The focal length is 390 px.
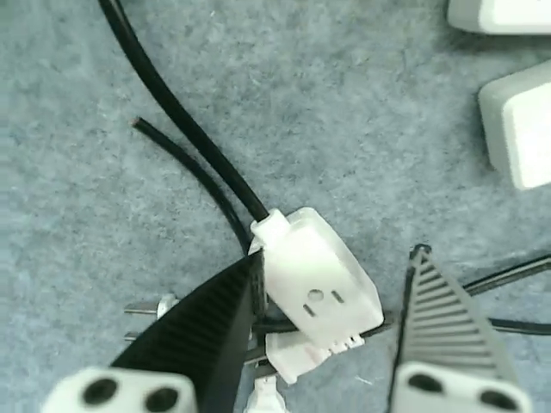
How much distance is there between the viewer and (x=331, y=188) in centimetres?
13.5

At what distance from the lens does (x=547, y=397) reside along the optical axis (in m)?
0.18

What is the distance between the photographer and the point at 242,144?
0.13 meters

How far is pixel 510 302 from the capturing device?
0.503 ft

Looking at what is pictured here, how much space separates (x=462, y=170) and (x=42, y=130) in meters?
0.14

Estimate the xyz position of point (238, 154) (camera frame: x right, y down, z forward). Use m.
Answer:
(-0.013, -0.018, 0.131)

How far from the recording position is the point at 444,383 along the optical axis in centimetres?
7.4

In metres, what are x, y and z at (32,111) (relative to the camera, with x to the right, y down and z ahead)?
(-0.080, -0.032, 0.129)

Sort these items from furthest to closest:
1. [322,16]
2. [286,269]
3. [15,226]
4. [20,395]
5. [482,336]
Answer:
[20,395] > [15,226] > [286,269] > [322,16] > [482,336]

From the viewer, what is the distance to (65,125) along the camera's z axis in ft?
0.43

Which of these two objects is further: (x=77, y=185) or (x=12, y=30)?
(x=77, y=185)

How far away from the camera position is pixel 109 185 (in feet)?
0.46

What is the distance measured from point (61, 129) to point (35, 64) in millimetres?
21

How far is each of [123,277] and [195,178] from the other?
0.190 feet

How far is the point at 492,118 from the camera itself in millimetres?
107

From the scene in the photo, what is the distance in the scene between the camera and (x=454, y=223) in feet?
0.45

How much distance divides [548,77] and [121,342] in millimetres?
188

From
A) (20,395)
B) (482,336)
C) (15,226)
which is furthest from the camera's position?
(20,395)

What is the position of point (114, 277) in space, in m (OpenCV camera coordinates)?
(-0.067, 0.029, 0.161)

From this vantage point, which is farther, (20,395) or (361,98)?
(20,395)

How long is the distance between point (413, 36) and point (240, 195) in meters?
0.07

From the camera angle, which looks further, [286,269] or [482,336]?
[286,269]
